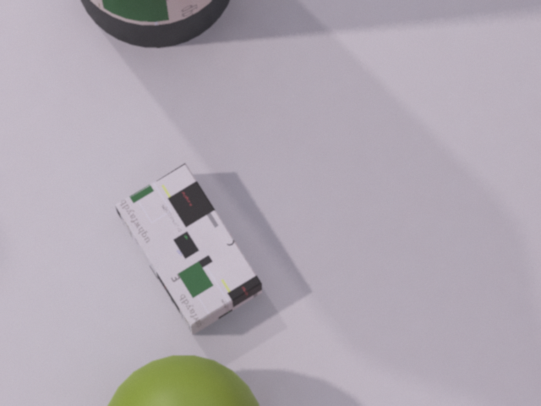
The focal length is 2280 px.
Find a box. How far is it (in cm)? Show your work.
Location: (188, 249)
Edge pixels: (149, 184), (229, 312)
Size in pixels = sqrt((229 - 149)^2 + (312 - 184)^2) = 151 px
Physical size ≈ 7.8 cm
Distance from the camera = focal length * physical size / size in pixels = 2280 * 7.8 / 151 = 117.8 cm
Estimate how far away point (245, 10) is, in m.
1.234
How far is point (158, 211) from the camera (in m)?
1.181
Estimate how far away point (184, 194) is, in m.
1.184
